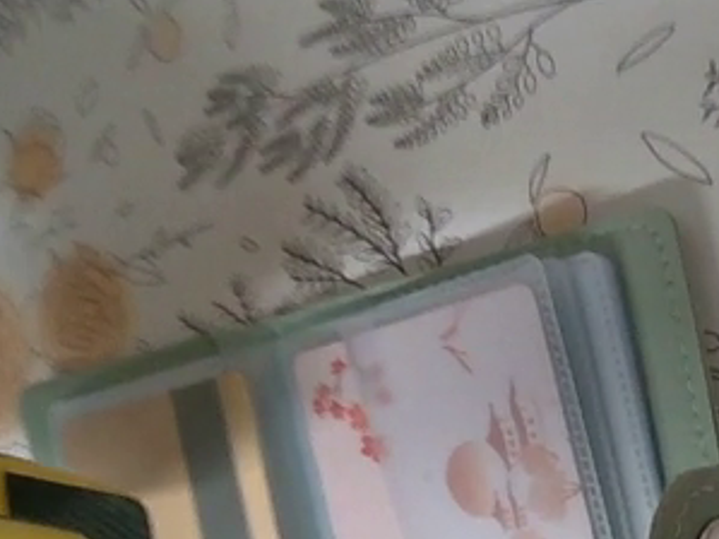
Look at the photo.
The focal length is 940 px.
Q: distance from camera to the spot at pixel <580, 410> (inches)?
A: Roughly 6.0 in
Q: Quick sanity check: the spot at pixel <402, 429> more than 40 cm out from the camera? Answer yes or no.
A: No
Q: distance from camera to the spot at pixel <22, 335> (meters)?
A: Roughly 0.240 m
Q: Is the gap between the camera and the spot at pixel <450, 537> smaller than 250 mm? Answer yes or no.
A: Yes
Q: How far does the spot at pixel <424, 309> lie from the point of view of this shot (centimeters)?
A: Roughly 16.9 cm
